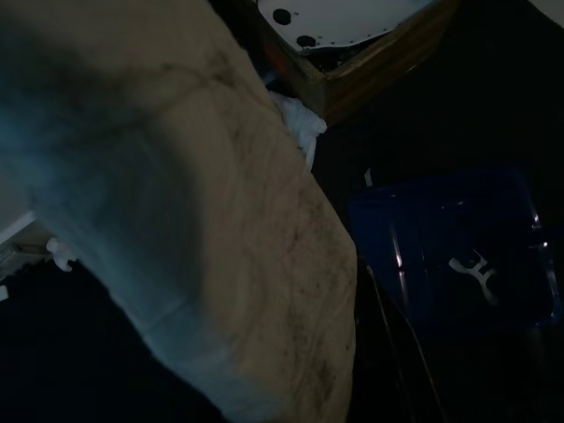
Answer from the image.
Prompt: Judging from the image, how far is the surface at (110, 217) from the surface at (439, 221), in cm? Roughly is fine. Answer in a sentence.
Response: The actual distance between the surface at (110, 217) and the surface at (439, 221) is close to 60 centimetres.

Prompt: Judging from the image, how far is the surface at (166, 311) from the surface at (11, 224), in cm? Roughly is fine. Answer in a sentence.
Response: The actual distance between the surface at (166, 311) and the surface at (11, 224) is close to 66 centimetres.

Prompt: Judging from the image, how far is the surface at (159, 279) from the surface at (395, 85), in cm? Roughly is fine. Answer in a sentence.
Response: The actual distance between the surface at (159, 279) and the surface at (395, 85) is close to 68 centimetres.

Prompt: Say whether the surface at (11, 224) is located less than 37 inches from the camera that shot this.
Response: yes

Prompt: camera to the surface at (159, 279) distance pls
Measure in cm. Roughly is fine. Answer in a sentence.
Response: In camera coordinates, the surface at (159, 279) has a depth of 7 centimetres.

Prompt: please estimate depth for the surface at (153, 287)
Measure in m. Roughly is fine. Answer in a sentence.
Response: In this image, the depth of the surface at (153, 287) is roughly 0.07 metres.

